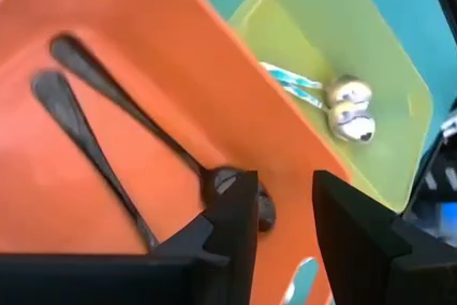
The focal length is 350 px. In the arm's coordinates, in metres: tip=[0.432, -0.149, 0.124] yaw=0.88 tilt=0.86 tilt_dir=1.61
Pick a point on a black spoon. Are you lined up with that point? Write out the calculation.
Black spoon: at (52, 89)
Spot straight below the gripper: (130, 186)
Error right in the image ≈ -0.046 m
Error up in the image ≈ 0.051 m
Image right, in the arm's axes = (cos(yaw), sin(yaw)) = (cos(0.88), sin(0.88)) = (0.637, 0.771)
Image up, in the arm's axes = (-sin(yaw), cos(yaw)) = (-0.771, 0.637)
Move = error right * image right + error up * image up = -0.046 * (0.637, 0.771) + 0.051 * (-0.771, 0.637) = (-0.069, -0.003) m
New position = tip + move = (0.432, -0.149) + (-0.069, -0.003) = (0.363, -0.152) m
Length of the move = sqrt((-0.069)^2 + (-0.003)^2) = 0.069 m
Lined up (within 0.02 m)? 0.069 >= 0.02, so no
